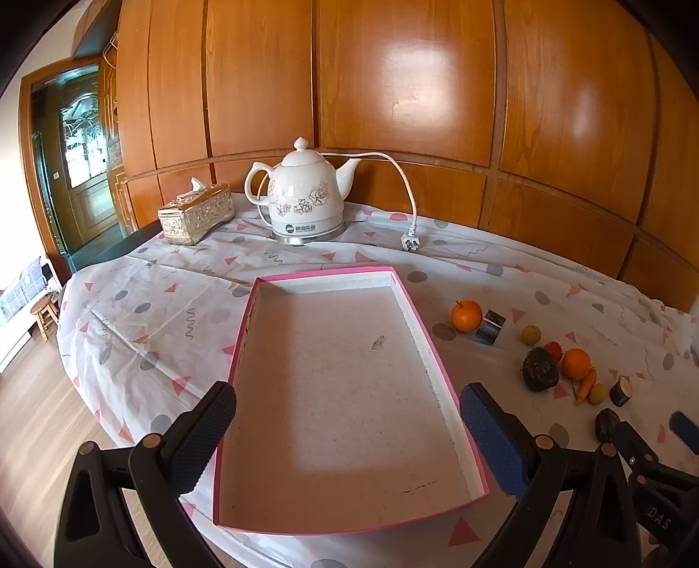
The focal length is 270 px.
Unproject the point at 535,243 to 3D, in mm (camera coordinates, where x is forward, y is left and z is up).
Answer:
(459, -401, 130)

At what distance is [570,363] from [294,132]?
2.262ft

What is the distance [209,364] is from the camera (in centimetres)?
26.6

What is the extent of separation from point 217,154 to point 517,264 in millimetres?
831

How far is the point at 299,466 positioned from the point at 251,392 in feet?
0.291

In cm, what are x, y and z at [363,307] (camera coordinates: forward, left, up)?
(33.7, -2.0, -0.4)

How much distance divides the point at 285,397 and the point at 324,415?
1.66 inches

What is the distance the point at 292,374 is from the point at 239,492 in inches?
5.02

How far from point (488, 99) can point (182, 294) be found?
0.644m

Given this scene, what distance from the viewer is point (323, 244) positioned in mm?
470

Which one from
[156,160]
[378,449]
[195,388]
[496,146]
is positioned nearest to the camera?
[378,449]

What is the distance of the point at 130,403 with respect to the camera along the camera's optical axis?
215 millimetres

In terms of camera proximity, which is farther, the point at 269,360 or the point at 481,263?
the point at 481,263

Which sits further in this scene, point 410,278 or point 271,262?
point 271,262

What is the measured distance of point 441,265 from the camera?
1.323 ft

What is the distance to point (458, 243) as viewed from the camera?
0.486 meters

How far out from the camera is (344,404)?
22.9cm

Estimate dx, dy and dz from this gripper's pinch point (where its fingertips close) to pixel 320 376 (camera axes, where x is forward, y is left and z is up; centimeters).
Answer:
(12.3, 2.6, -3.5)

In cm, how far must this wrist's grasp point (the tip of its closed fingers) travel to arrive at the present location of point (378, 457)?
10.6

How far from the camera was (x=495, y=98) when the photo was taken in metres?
0.330

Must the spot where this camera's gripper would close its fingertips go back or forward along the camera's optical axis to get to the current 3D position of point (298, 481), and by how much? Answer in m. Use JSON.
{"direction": "forward", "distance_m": 0.041}

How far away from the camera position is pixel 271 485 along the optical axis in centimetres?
16.7

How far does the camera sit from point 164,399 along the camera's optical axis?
0.223m

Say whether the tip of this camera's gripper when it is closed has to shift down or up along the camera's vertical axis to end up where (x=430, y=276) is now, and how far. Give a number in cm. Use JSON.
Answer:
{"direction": "up", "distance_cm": 7.7}

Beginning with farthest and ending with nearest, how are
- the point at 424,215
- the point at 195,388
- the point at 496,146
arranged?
the point at 424,215
the point at 496,146
the point at 195,388

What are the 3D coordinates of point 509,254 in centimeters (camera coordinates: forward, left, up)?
(45.0, -31.8, 9.9)

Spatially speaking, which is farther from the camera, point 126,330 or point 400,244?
point 400,244
